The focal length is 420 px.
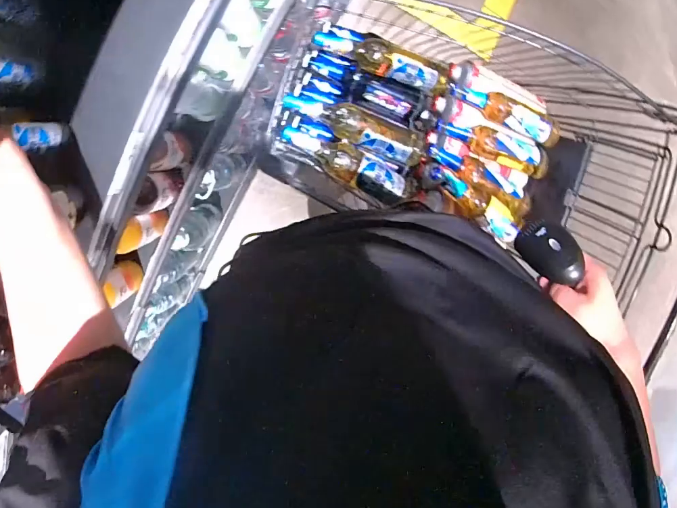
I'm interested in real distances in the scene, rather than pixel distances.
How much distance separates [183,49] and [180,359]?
0.427 meters

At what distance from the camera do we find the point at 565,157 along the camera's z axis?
31.25 inches

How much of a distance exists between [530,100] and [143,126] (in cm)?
81.3

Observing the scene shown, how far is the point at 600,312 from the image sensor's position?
40.3 centimetres

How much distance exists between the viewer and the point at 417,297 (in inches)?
11.93

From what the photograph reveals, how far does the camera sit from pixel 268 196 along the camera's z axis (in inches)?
54.56

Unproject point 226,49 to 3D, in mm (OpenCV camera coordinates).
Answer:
(-204, -417, 744)

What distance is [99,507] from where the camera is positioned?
0.152m

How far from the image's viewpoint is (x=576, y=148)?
77.7 centimetres

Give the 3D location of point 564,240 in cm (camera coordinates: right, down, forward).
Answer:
(26.3, -1.9, 42.7)

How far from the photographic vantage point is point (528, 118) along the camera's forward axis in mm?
790

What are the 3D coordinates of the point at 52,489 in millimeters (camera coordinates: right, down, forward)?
(-144, 125, 153)

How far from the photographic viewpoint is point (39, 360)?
307 mm

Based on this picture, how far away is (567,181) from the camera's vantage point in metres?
0.785
